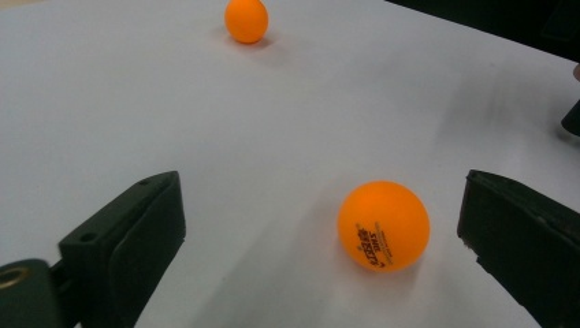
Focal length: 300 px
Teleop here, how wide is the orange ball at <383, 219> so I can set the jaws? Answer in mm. In reality, the orange ball at <383, 219> is 38 millimeters wide.
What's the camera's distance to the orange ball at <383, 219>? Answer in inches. The distance from the camera to the orange ball at <383, 219> is 4.7 inches.
